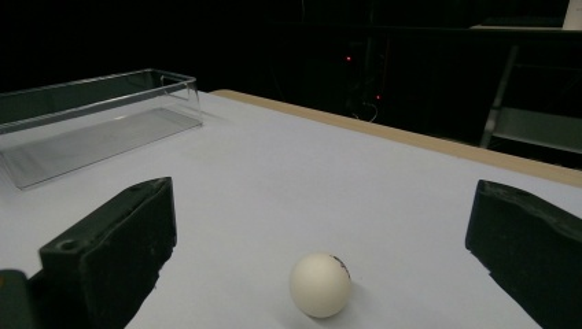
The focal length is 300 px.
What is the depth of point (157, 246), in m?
0.080
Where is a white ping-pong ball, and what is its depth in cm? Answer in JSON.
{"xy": [320, 284], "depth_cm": 17.9}
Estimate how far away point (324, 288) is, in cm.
17.8
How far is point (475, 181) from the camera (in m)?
0.335
